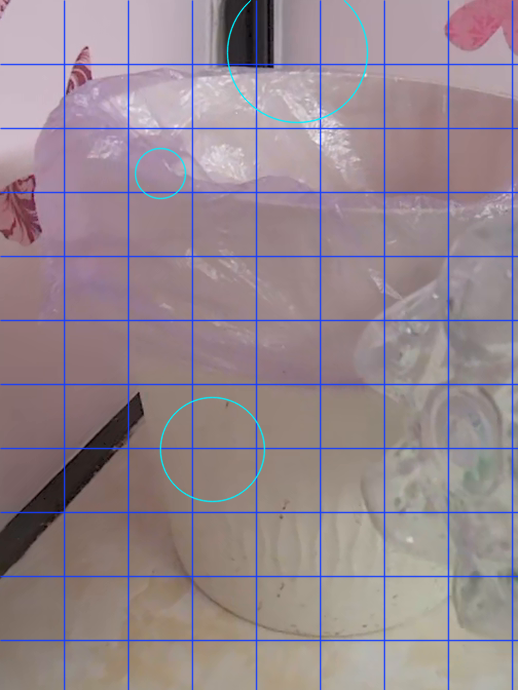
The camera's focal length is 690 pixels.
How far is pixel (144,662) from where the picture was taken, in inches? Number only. 17.1
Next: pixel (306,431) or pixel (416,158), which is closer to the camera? pixel (306,431)
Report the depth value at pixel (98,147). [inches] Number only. 11.5
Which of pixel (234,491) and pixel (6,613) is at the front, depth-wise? pixel (234,491)
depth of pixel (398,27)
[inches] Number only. 27.7
